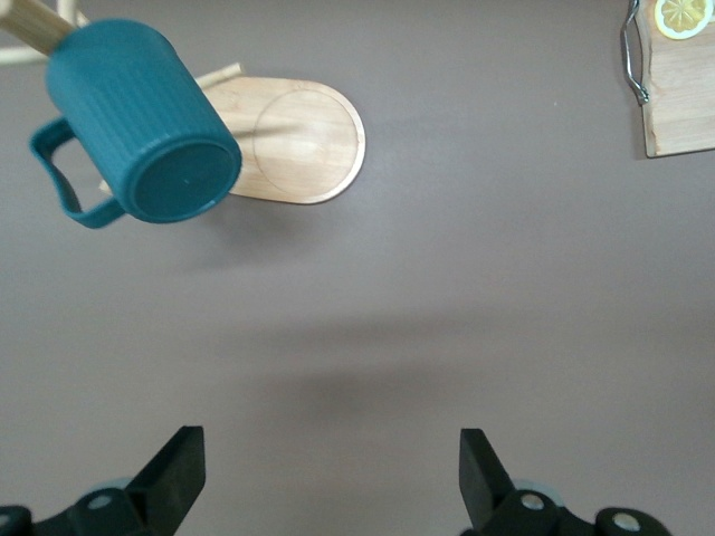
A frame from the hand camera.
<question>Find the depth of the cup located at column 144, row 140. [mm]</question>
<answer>229 mm.</answer>
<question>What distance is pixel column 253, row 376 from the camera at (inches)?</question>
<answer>20.7 in.</answer>
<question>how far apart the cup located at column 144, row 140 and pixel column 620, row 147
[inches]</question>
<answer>19.7 in.</answer>
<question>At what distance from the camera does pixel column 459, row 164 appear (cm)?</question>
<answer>50.1 cm.</answer>
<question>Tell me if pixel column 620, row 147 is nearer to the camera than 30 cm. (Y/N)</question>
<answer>N.</answer>
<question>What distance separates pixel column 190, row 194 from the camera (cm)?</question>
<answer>26.8 cm.</answer>
